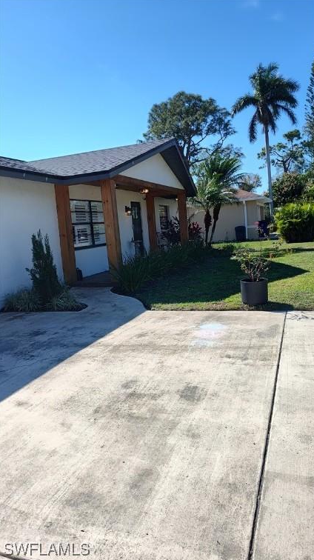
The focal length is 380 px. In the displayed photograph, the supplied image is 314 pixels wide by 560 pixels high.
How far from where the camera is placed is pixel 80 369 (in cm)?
421

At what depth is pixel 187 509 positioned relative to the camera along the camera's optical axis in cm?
208

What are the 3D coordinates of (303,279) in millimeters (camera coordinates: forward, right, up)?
(8483, 3257, 10)

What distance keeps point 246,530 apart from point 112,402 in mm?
1704

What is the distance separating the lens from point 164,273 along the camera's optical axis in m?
10.5

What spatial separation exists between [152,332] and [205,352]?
1.16 metres

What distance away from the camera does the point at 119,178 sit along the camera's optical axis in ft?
31.4

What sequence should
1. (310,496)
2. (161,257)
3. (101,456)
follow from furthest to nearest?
(161,257)
(101,456)
(310,496)

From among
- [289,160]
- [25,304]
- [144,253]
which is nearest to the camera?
[25,304]

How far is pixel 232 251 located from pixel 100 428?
44.0 ft

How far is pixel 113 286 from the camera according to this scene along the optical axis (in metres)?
9.09

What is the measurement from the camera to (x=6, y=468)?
8.35 ft

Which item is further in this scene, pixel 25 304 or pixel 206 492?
pixel 25 304

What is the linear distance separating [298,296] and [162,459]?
16.9 ft

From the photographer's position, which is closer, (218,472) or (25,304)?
(218,472)

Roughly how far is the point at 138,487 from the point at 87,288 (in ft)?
23.9

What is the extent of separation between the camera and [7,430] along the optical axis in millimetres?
3038

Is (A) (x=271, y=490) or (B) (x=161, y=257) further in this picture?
(B) (x=161, y=257)

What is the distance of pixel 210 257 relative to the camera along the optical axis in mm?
14691

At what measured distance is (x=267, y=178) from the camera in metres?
32.2

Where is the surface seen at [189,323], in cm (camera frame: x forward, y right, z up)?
(586, 51, -67)

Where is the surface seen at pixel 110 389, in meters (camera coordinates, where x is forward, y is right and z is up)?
(3.67, -0.44, -1.05)

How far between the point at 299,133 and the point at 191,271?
1532 inches
